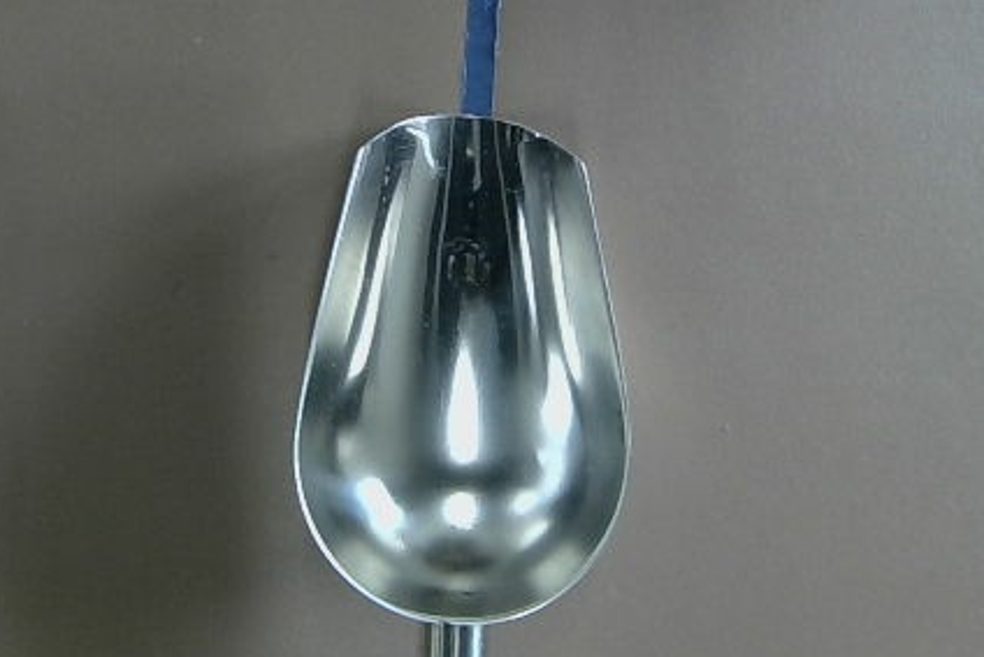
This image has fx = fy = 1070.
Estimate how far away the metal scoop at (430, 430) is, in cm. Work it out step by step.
Real span ≈ 9.8 cm
Endpoints: (299, 408), (624, 464)
Span in the image = √((624 - 299)² + (464 - 408)²) = 330 px
Distance from the camera = focal length × real span / span in the image = 1070 × 9.8 / 330 = 31.8 cm
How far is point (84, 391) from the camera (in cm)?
34.7
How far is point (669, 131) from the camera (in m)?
0.347
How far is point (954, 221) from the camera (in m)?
0.351
